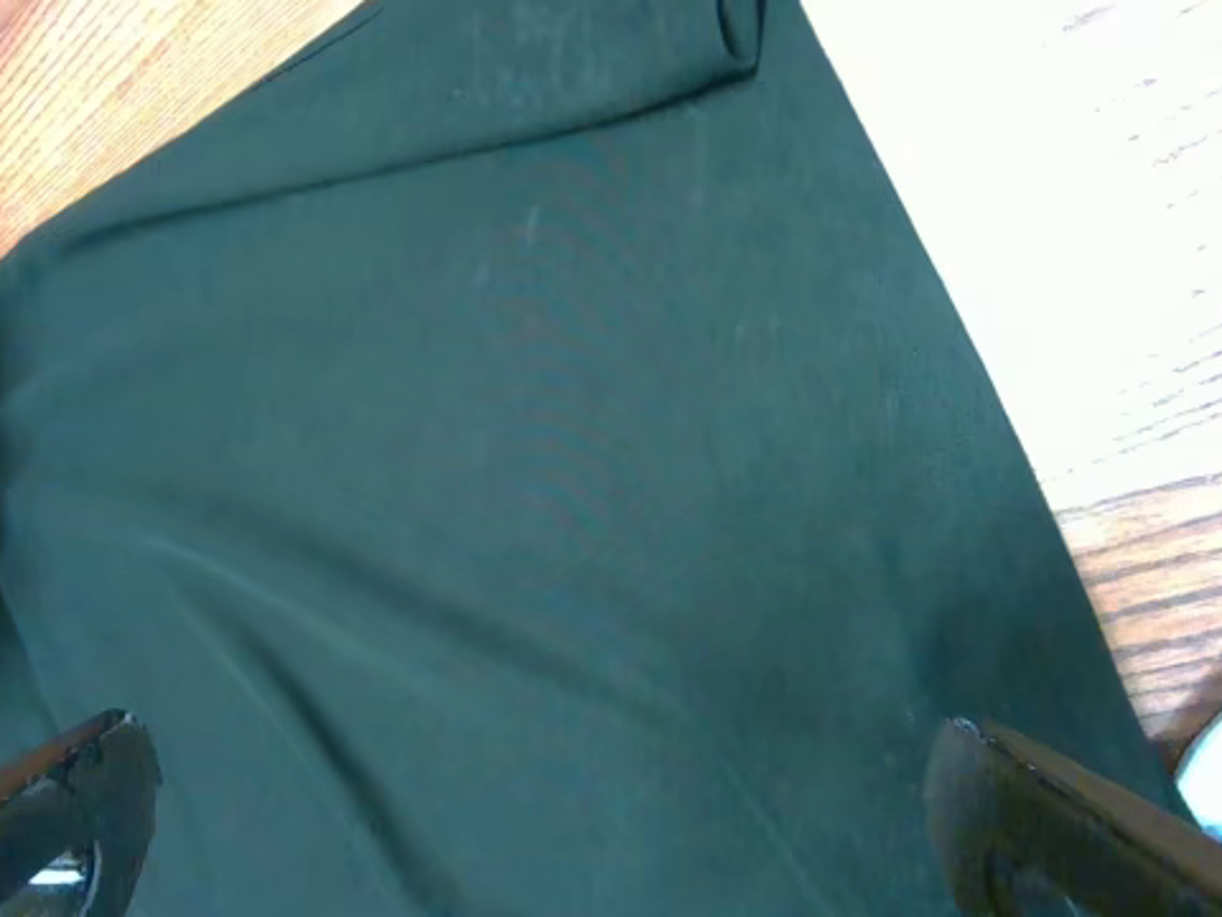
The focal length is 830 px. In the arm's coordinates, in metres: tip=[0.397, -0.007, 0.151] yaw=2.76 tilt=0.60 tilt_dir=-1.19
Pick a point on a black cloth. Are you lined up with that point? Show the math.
Black cloth: pixel (482, 482)
Going straight down, the gripper lands at: (778, 571)
Error right in the image ≈ -0.100 m
Error up in the image ≈ 0.023 m
Image right, in the arm's axes = (cos(yaw), sin(yaw)) = (cos(2.76), sin(2.76)) = (-0.928, 0.372)
Image up, in the arm's axes = (-sin(yaw), cos(yaw)) = (-0.372, -0.928)
Move = error right × image right + error up × image up = -0.100 × (-0.928, 0.372) + 0.023 × (-0.372, -0.928) = (0.084, -0.059) m
New position = tip + move = (0.397, -0.007) + (0.084, -0.059) = (0.481, -0.066) m
Length of the move = √(0.084² + (-0.059)²) = 0.103 m
Lined up (within 0.02 m)? 0.103 ≥ 0.02, so no
